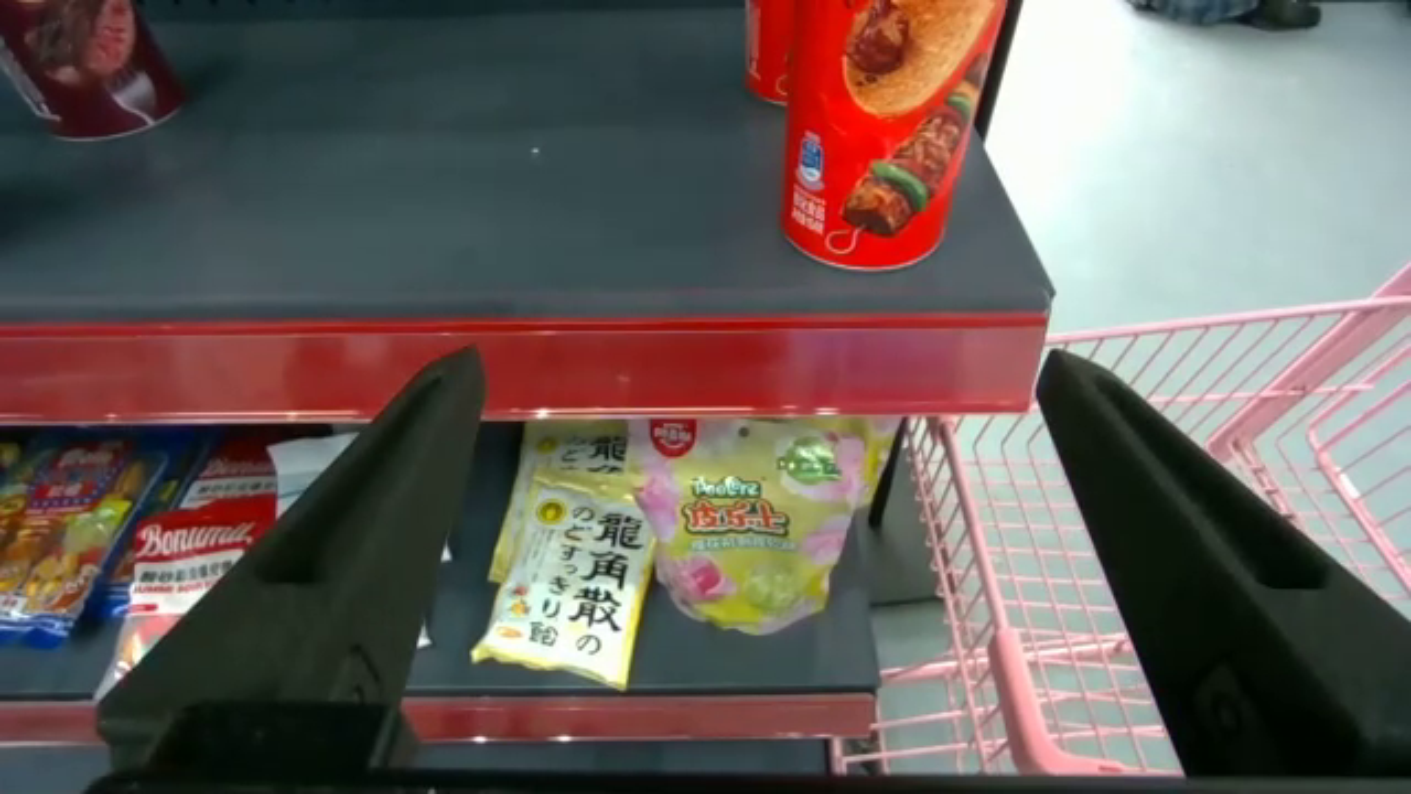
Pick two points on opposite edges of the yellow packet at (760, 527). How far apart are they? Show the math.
Real size ≈ 15.1 cm
Edge pixels: (651, 527), (847, 527)
Size in pixels = 847 − 651 = 196 px
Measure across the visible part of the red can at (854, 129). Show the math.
Real size ≈ 6.3 cm
Edge pixels: (787, 125), (967, 137)
Size in pixels = √((967 − 787)² + (137 − 125)²) = 180 px
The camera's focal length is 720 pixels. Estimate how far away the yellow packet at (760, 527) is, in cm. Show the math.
Depth = focal length × real size ÷ size in pixels = 720 × 15.1 ÷ 196 = 55.5 cm
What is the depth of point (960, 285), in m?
0.274
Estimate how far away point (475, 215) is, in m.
0.311
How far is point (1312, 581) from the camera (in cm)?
7.8
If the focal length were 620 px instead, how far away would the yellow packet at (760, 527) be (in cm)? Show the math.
Depth = focal length × real size ÷ size in pixels = 620 × 15.1 ÷ 196 = 47.8 cm
